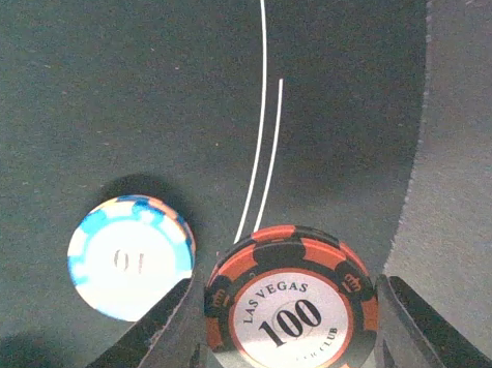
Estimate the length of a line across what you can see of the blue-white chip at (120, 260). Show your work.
Real size ≈ 4.2 cm
Edges: (79, 294), (176, 214)
Apparent size = √((176 − 79)² + (294 − 214)²) = 126 px
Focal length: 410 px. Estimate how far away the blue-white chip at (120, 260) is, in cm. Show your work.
Distance = focal length × real size / apparent size = 410 × 4.2 / 126 = 13.7 cm
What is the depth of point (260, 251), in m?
0.09
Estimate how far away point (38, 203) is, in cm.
13.8
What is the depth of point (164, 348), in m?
0.06
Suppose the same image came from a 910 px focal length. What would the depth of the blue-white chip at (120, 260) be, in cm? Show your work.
Distance = focal length × real size / apparent size = 910 × 4.2 / 126 = 30.3 cm
